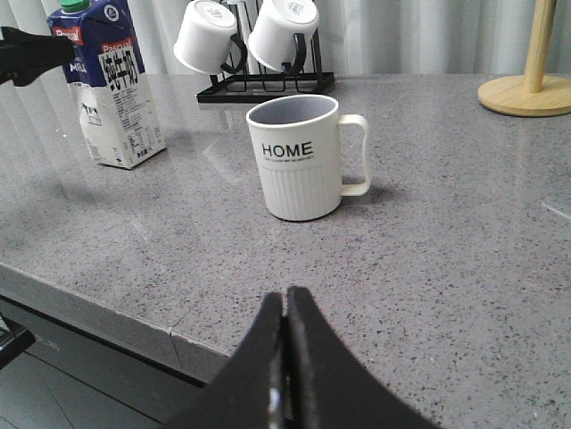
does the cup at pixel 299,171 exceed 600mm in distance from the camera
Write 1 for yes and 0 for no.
0
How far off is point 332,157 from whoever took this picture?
362mm
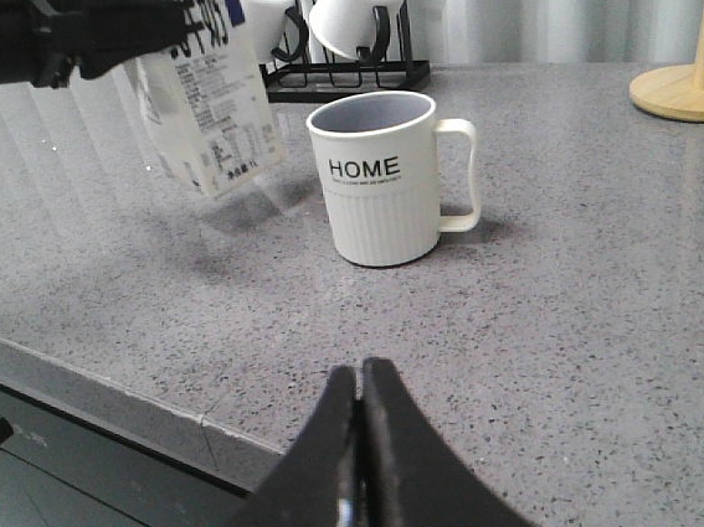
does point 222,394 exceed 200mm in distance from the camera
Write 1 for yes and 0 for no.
1
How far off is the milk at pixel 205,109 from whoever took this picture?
419mm
